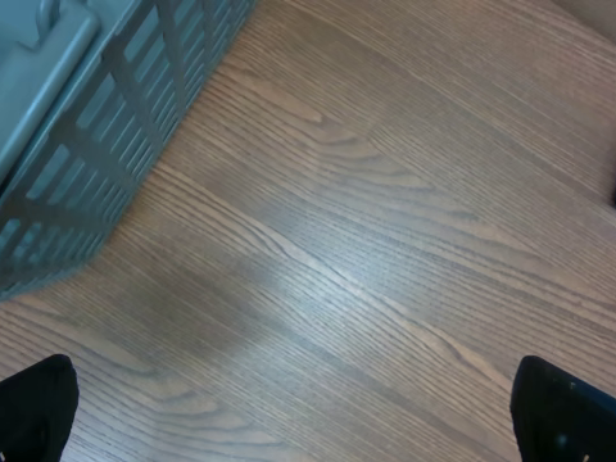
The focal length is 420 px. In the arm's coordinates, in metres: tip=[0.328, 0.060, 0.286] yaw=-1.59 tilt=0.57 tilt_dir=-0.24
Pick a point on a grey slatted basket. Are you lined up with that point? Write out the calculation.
Grey slatted basket: at (10, 212)
Spot straight below the gripper: (240, 300)
Gap right in the image ≈ -0.096 m
Gap up in the image ≈ 0.046 m
Image right, in the arm's axes = (cos(yaw), sin(yaw)) = (cos(-1.59), sin(-1.59)) = (-0.019, -1.000)
Image up, in the arm's axes = (-sin(yaw), cos(yaw)) = (1.000, -0.019)
Move = gap right × image right + gap up × image up = -0.096 × (-0.019, -1.000) + 0.046 × (1.000, -0.019) = (0.048, 0.095) m
Target = tip + move = (0.328, 0.060) + (0.048, 0.095) = (0.376, 0.155) m
Length of the move = √(0.048² + 0.095²) = 0.106 m
Lined up (within 0.02 m)? 0.106 ≥ 0.02, so no
